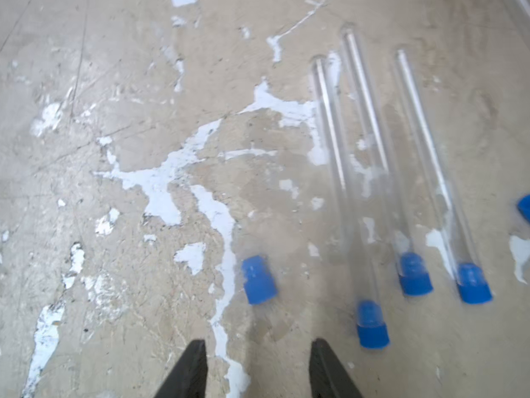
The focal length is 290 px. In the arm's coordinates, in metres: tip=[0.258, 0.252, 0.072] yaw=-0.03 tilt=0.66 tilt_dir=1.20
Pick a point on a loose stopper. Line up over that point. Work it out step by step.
Loose stopper: pixel (259, 279)
Going straight down, the gripper lands at: (229, 312)
Offset right in the picture ≈ 0.015 m
Offset up in the picture ≈ 0.016 m
Picture right, in the arm's axes = (cos(yaw), sin(yaw)) = (cos(-0.03), sin(-0.03)) = (1.000, -0.030)
Picture up, in the arm's axes = (-sin(yaw), cos(yaw)) = (0.030, 1.000)
Move = offset right × picture right + offset up × picture up = 0.015 × (1.000, -0.030) + 0.016 × (0.030, 1.000) = (0.015, 0.016) m
Goal = tip + move = (0.258, 0.252) + (0.015, 0.016) = (0.273, 0.268) m
Length of the move = √(0.015² + 0.016²) = 0.022 m
Lined up before the move (within 0.02 m)? 0.022 ≥ 0.02, so no
